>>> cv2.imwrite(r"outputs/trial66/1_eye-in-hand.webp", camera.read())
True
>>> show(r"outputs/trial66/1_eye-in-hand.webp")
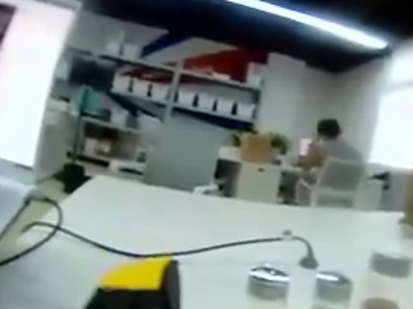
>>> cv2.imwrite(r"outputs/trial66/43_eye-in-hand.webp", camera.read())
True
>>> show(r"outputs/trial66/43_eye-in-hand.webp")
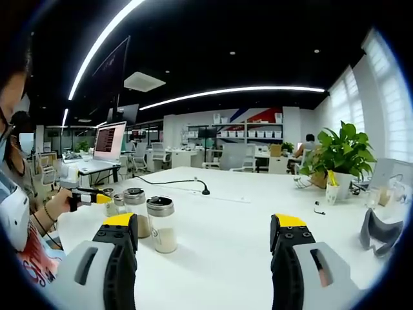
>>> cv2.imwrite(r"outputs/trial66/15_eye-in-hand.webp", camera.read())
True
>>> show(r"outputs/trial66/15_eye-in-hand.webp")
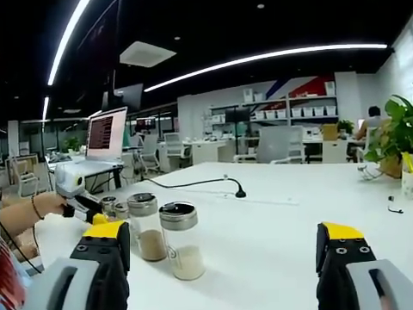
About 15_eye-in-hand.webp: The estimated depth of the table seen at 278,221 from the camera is 0.40 m.
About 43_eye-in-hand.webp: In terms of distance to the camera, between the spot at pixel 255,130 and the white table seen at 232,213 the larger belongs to the spot at pixel 255,130.
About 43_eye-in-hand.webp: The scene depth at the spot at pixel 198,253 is 0.24 m.
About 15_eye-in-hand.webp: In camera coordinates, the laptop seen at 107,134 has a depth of 0.79 m.
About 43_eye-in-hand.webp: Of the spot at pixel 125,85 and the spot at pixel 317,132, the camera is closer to the spot at pixel 125,85.
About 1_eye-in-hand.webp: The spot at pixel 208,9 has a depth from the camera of 4.94 m.
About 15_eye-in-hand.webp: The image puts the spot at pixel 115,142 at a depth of 0.76 m.
